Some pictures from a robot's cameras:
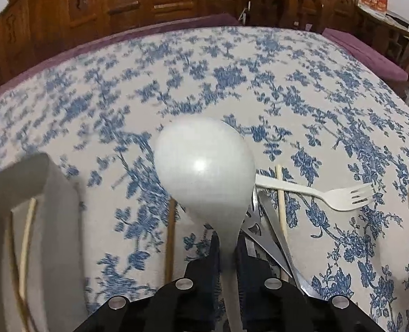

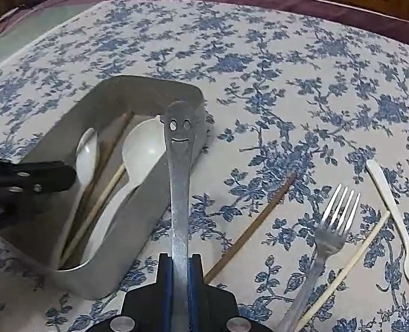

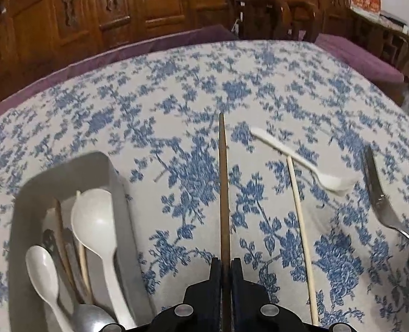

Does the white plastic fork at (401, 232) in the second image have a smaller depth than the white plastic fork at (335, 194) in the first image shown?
No.
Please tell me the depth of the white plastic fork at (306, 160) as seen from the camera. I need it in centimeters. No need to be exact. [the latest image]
26 centimeters.
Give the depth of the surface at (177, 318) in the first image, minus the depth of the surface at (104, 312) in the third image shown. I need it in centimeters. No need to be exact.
-9 centimeters.
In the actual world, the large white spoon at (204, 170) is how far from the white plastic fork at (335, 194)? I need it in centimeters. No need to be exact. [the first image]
14 centimeters.
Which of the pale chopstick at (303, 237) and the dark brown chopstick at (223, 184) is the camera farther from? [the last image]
The pale chopstick.
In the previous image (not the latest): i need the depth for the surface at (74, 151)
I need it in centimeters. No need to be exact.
30 centimeters.
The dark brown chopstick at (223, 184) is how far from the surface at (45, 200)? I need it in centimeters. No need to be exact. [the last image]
22 centimeters.
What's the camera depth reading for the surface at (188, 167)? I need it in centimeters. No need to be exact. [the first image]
10 centimeters.
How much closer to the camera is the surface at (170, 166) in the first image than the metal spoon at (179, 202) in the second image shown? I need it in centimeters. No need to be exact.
4 centimeters.
